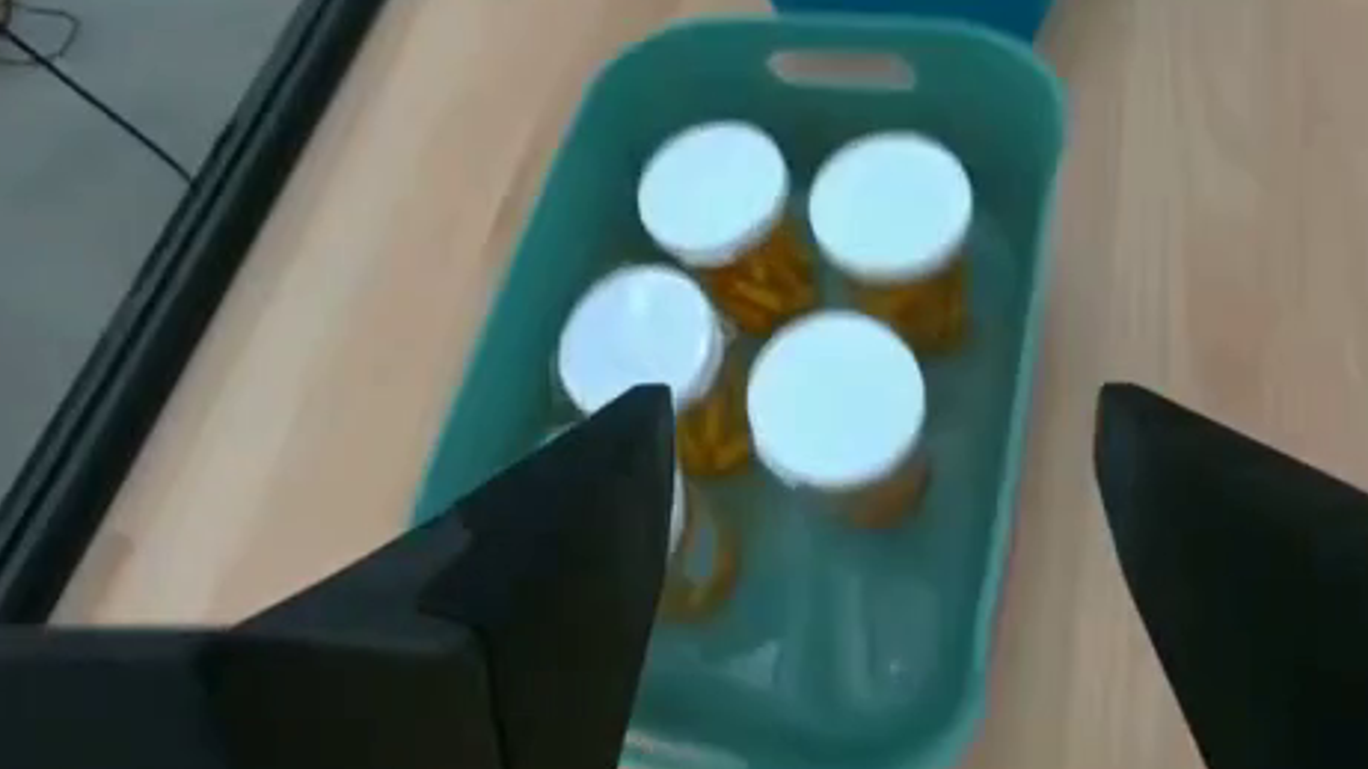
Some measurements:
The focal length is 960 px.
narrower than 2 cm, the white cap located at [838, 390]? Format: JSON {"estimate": false}
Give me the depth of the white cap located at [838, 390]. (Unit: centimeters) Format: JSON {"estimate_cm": 23.9}
